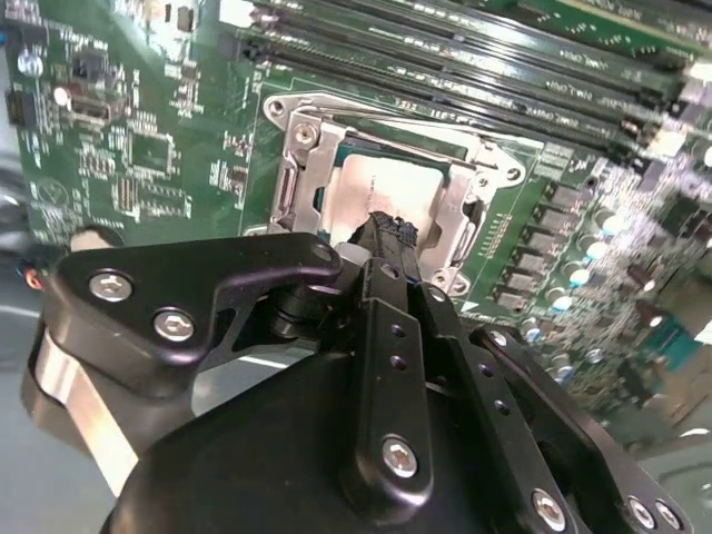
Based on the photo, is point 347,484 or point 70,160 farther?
point 70,160

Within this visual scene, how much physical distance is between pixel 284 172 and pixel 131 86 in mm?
63

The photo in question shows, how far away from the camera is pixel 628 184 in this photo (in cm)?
17.5

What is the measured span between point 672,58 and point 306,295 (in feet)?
0.43

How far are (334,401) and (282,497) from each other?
2.1cm

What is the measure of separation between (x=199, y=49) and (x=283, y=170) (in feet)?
0.16

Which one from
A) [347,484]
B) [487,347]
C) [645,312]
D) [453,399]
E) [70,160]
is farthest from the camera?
[645,312]

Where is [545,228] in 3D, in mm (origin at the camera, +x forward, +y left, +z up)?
(184, -80, 15)

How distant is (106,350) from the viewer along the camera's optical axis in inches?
2.55

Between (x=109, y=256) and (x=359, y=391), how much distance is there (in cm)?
4.8

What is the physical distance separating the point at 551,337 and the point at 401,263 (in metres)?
0.12

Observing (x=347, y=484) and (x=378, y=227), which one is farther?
(x=378, y=227)

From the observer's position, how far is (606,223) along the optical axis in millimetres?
175

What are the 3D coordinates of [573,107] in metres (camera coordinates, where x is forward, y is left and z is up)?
(0.157, -0.079, 0.057)

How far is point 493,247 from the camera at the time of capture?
191 mm

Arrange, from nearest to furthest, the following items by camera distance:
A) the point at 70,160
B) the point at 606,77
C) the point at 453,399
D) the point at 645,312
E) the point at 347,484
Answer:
the point at 347,484, the point at 453,399, the point at 606,77, the point at 70,160, the point at 645,312

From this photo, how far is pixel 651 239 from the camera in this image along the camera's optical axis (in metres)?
0.19

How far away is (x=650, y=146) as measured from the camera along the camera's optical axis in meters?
0.15

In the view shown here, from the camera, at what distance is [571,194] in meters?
0.17

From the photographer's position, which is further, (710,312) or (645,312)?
(645,312)

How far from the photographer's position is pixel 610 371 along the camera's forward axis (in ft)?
0.75

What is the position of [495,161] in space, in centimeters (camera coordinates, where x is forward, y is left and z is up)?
(17.0, -5.5, 4.0)

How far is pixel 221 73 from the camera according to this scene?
156 millimetres
